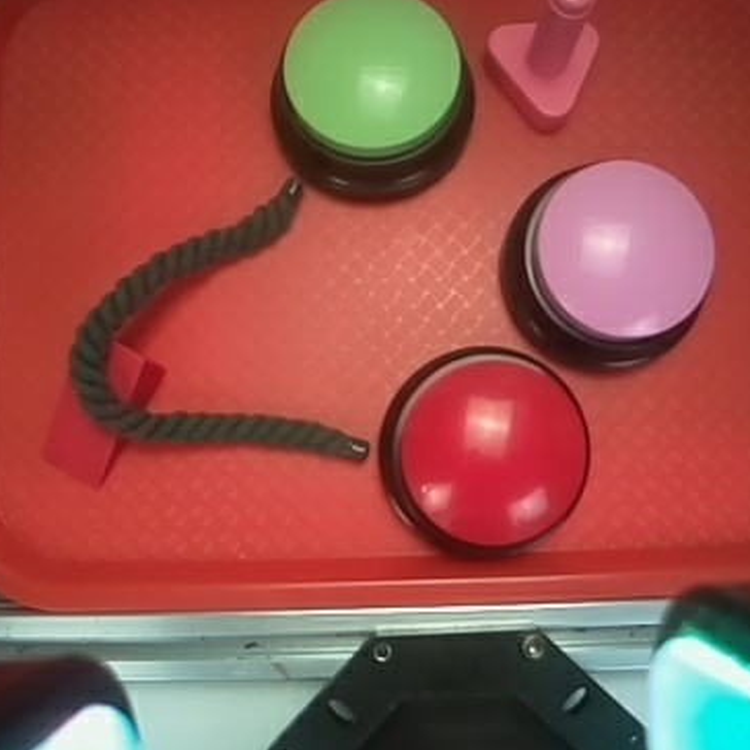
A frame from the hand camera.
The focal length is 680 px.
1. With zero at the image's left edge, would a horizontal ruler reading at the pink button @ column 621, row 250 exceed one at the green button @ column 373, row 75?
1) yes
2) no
1)
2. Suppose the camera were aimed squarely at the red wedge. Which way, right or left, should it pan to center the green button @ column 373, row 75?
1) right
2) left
1)
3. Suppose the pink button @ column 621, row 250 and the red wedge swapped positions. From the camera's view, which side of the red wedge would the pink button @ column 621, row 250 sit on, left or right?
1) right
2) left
2)
